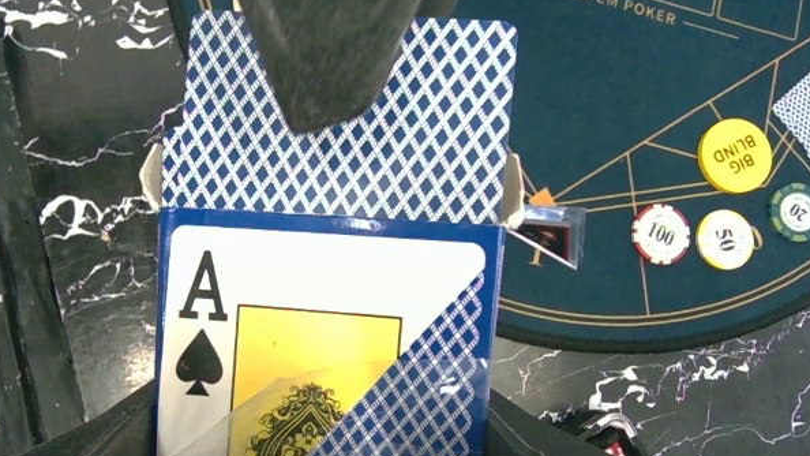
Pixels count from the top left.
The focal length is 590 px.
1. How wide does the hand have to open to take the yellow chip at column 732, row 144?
51 millimeters.
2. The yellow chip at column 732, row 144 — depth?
393 millimeters.
